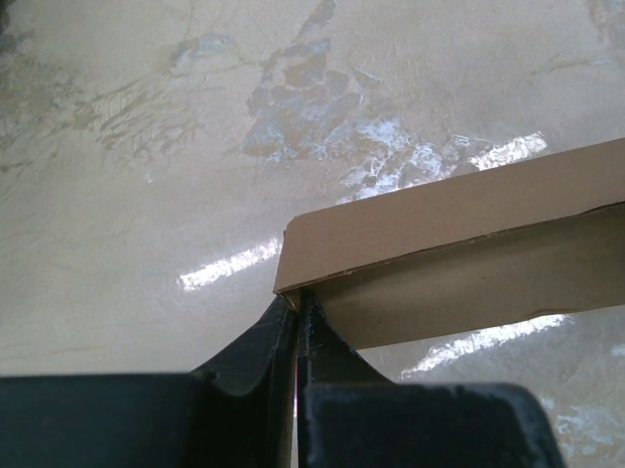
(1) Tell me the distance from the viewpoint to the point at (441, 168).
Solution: 235 mm
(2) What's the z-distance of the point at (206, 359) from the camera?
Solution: 251 mm
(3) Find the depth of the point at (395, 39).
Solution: 246 mm
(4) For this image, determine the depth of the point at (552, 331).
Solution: 218 mm
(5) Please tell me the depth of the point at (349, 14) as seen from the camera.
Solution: 253 mm
